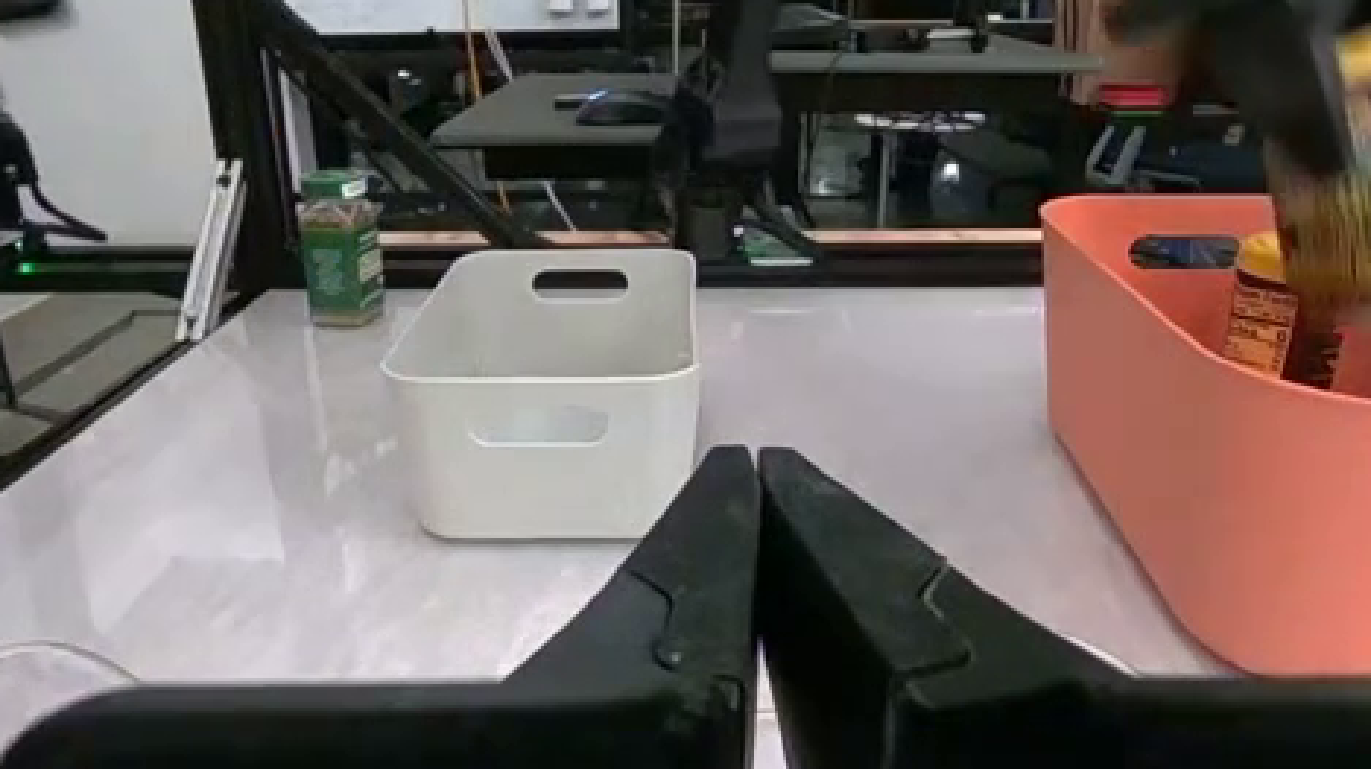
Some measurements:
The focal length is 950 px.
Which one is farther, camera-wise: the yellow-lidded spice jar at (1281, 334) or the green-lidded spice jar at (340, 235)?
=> That's the green-lidded spice jar.
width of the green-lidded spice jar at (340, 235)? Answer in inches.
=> 2.2in, roughly.
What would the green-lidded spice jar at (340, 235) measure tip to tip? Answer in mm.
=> That's around 114mm.
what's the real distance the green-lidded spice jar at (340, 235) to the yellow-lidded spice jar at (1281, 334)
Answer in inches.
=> ~22.3in
